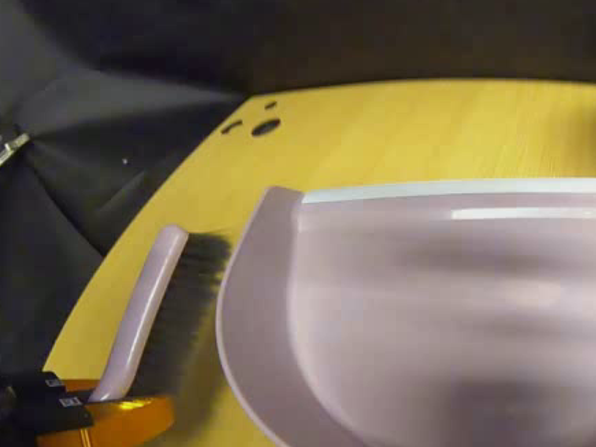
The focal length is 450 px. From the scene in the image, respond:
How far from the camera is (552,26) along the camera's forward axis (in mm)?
296

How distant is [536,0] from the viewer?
0.276 m

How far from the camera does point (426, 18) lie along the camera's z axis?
1.159ft

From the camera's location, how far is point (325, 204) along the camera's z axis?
21.6 centimetres

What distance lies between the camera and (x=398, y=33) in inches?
15.32

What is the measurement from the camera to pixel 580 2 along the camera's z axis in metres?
0.254

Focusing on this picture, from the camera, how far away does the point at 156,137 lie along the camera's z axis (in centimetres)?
61.3

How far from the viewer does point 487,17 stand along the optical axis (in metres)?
0.321

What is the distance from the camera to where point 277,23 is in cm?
42.1
